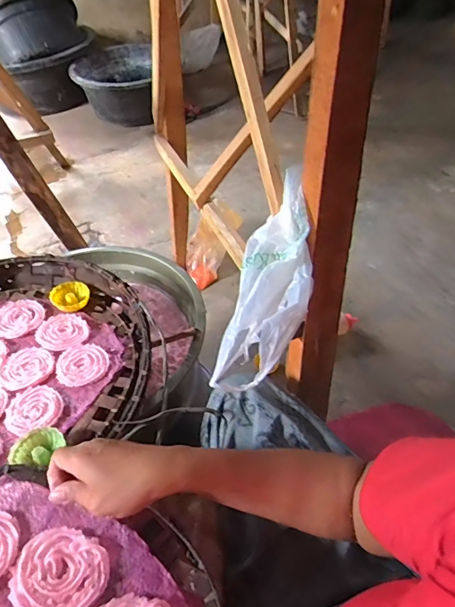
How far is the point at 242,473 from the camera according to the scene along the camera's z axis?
0.383 meters

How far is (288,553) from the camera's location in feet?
1.564

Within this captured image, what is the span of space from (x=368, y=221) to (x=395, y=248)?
129mm

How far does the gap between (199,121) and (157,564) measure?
6.065 feet

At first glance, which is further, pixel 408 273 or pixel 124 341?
pixel 408 273

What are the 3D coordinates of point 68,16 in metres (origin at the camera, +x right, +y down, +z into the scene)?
(-0.751, -1.358, 1.922)

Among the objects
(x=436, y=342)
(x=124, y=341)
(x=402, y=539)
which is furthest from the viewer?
(x=436, y=342)

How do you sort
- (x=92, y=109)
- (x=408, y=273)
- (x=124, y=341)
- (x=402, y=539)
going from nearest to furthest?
(x=402, y=539), (x=124, y=341), (x=408, y=273), (x=92, y=109)

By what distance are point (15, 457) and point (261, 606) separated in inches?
13.16

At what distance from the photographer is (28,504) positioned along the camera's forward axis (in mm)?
393

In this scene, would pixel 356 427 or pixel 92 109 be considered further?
pixel 92 109

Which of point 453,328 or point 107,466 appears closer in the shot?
point 107,466

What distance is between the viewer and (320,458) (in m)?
0.424

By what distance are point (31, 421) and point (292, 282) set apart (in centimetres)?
38.3

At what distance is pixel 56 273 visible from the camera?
2.368 feet

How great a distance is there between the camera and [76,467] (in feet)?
1.227

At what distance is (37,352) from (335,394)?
0.653m

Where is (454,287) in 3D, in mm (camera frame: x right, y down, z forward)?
(638, -45, 1144)

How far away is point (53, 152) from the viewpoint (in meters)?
1.659

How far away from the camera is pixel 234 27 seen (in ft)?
1.327

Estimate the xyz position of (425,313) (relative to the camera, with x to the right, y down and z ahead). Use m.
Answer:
(0.529, 0.025, 1.090)

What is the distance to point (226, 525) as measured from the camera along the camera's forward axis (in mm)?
497

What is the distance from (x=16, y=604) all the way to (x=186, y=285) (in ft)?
1.696
